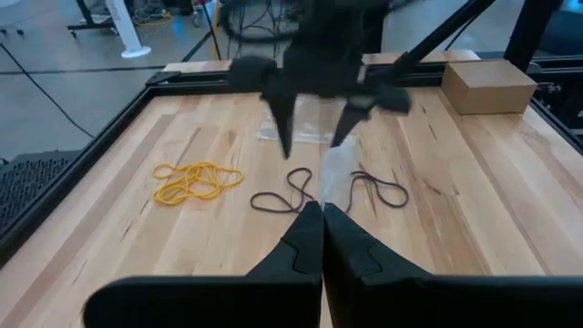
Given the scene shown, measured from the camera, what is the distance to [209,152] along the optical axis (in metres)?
0.472

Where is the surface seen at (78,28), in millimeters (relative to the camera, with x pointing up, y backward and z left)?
(1755, -3691, 2720)

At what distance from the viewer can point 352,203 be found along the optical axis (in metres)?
0.369

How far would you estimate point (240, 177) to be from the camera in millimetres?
420

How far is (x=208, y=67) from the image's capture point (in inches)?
27.75

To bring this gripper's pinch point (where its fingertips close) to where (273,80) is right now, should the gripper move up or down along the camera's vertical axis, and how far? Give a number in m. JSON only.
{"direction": "up", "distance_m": 0.106}

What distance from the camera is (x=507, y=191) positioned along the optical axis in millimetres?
362

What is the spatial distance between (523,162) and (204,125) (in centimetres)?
49.8

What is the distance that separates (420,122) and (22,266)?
22.64 inches

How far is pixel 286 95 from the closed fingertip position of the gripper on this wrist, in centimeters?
20.6

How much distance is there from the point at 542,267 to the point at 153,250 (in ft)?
1.344

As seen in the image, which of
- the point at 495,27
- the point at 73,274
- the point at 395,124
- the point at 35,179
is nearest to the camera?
the point at 73,274

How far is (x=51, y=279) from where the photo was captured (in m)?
0.320

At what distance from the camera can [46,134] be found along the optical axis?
1.994 meters

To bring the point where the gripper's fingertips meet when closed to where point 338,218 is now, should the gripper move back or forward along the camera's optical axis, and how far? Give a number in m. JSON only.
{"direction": "back", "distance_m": 0.019}

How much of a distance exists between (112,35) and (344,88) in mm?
4393

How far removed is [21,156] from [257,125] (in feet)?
2.304

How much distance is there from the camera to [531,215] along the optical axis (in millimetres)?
334

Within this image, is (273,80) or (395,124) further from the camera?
(395,124)

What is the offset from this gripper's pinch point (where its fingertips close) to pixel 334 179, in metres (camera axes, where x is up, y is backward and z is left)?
(0.003, -0.295, -0.046)

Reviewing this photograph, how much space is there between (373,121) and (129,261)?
0.408 meters

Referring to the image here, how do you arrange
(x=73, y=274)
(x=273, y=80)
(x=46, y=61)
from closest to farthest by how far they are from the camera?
(x=273, y=80), (x=73, y=274), (x=46, y=61)

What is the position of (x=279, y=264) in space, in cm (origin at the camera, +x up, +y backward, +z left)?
(-2.0, -6.2, 0.3)

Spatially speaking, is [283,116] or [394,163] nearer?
[283,116]

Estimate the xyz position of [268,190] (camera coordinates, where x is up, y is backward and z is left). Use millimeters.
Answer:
(-31, -398, 34)

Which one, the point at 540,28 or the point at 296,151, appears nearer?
the point at 296,151

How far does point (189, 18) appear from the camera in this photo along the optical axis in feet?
12.825
